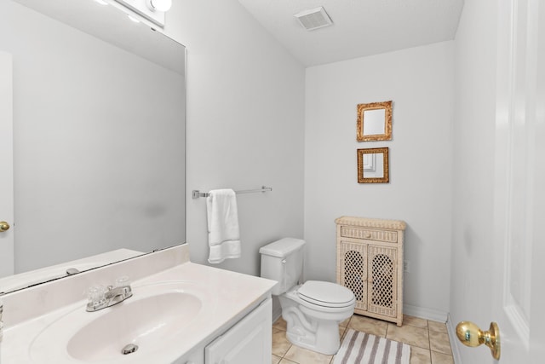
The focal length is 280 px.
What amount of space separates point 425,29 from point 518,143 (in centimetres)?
223

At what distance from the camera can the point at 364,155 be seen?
107 inches

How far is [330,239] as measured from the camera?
288 cm

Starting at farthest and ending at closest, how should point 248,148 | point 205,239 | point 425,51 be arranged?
point 425,51 > point 248,148 > point 205,239

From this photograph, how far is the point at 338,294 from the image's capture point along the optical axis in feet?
6.59

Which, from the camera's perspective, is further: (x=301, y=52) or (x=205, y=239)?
(x=301, y=52)

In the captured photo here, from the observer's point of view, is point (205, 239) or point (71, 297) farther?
point (205, 239)

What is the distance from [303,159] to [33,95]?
2.34 metres

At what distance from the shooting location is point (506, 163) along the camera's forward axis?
53cm

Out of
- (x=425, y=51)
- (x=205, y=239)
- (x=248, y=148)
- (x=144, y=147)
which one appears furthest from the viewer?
(x=425, y=51)

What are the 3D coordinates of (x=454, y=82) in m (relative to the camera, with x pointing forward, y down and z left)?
(2.32, -0.82, -1.50)

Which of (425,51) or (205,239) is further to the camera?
(425,51)

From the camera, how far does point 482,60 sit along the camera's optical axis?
1269 millimetres

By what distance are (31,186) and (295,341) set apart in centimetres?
194

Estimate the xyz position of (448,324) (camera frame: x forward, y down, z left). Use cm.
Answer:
(236, 119, -148)

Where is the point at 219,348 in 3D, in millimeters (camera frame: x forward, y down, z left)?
(901, 533, 171)

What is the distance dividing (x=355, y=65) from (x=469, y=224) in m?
1.86

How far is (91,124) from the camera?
3.60 feet

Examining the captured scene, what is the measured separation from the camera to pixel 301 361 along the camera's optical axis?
1.93 meters

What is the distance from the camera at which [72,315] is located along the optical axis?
0.96 meters

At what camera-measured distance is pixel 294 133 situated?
109 inches

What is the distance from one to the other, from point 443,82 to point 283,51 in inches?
55.7

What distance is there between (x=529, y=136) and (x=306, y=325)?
2.04 metres
